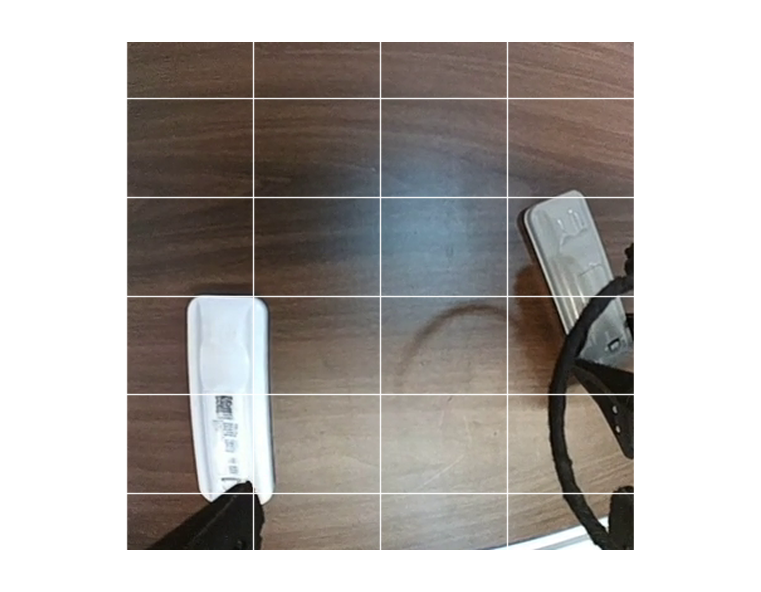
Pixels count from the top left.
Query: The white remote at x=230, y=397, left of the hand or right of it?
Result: Left
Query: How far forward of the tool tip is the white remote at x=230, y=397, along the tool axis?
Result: Around 0.115 m
